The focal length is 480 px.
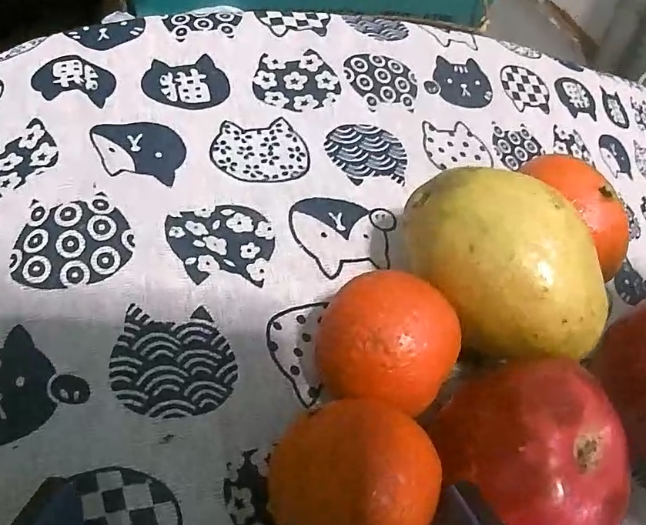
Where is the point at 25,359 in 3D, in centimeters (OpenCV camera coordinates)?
(-8.4, 2.5, 11.3)

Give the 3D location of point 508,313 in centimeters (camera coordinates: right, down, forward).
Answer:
(5.6, 1.3, 13.3)

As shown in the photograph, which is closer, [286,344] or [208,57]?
[286,344]

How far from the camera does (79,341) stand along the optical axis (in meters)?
0.120

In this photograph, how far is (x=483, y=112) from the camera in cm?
25.2

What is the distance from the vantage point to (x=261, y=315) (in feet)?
0.505

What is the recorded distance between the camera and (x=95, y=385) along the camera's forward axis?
4.59 inches

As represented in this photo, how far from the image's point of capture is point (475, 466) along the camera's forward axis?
0.361ft

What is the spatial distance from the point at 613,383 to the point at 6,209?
0.786ft

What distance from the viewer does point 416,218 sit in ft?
0.497

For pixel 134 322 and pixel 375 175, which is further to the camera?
pixel 375 175

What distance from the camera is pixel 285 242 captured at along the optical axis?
17.3 centimetres

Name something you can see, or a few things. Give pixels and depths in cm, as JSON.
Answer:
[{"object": "round orange tangerine", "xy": [353, 485], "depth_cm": 9.8}]

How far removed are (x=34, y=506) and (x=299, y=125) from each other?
0.178 m

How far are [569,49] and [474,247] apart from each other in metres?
1.591

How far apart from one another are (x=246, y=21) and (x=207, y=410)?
0.191 metres

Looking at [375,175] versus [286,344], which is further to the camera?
[375,175]

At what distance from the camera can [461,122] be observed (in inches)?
9.59
